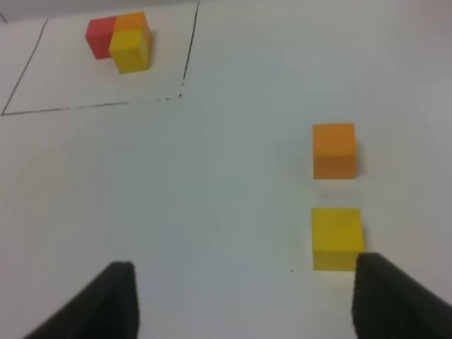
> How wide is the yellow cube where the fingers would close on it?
Around 41 millimeters
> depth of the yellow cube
Around 352 millimeters
